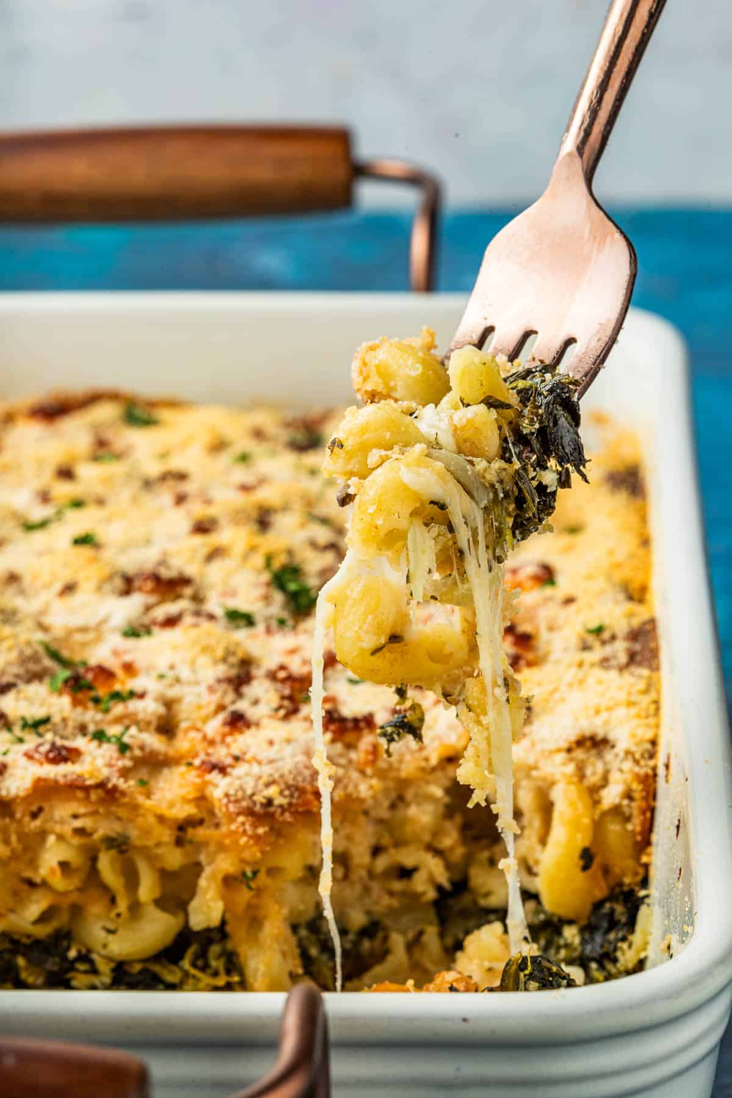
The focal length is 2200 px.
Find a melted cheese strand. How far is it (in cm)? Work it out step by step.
Position in the image: (491, 673)
Edge pixels: (458, 485), (524, 943)
Size in pixels = √((524 − 458)² + (943 − 485)²) = 463 px
Actual size ≈ 7.6 cm
Depth = focal length × actual size ÷ size in pixels = 2200 × 7.6 ÷ 463 = 36.1 cm
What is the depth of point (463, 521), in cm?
35.2
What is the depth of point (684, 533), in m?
0.44
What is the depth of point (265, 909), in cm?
40.5
